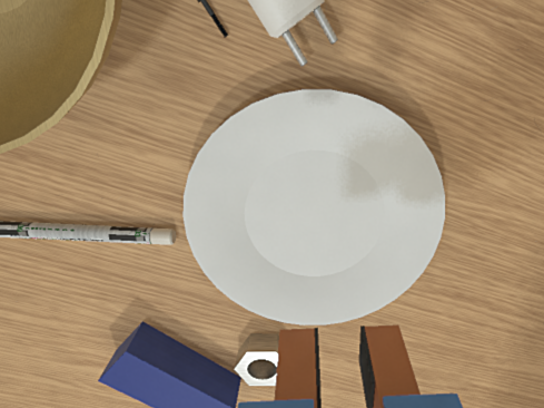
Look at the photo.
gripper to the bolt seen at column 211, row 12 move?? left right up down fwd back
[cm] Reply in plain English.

6.0 centimetres to the left, 11.9 centimetres up and 11.5 centimetres forward, relative to the hand.

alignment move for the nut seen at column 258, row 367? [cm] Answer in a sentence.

Move 5.5 centimetres to the left and 13.8 centimetres down to align with the nut seen at column 258, row 367.

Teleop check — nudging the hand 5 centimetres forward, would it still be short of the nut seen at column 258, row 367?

Yes

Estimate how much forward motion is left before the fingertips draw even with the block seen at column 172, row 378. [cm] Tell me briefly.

Around 8.2 centimetres forward.

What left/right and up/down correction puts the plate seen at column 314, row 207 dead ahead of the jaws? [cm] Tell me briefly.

Roughly 0.7 centimetres to the left and 0.8 centimetres up.

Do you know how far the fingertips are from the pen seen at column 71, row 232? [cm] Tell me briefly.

Around 19.9 centimetres to the pen seen at column 71, row 232.

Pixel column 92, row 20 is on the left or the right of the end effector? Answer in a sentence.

It's left for pixel column 92, row 20.

